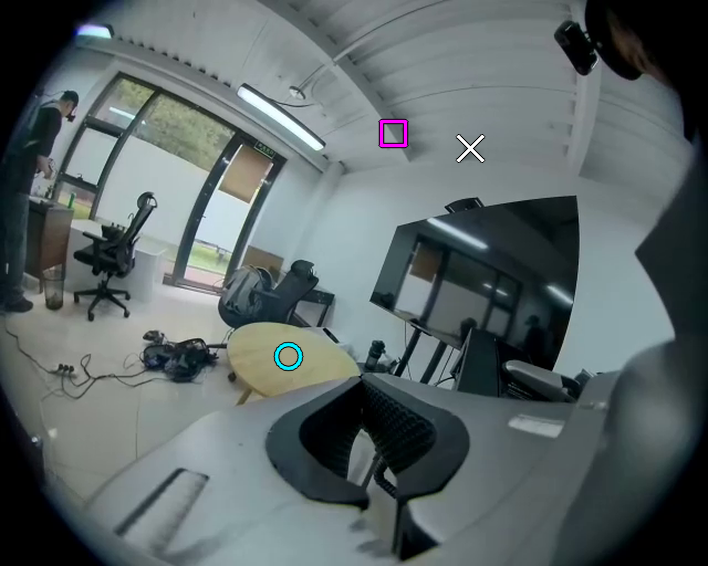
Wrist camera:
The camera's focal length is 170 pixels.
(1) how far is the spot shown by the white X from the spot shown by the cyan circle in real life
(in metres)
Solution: 2.27 m
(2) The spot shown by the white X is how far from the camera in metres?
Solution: 1.20 m
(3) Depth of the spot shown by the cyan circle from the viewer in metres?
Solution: 0.61 m
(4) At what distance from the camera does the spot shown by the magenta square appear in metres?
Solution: 1.33 m
